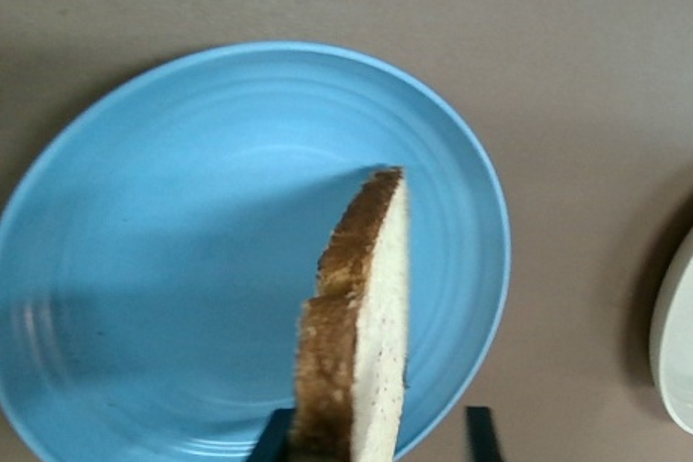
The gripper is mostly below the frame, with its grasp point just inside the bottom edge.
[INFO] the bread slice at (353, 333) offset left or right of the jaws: 0.5 cm to the left
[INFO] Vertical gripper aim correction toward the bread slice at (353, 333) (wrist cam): Up
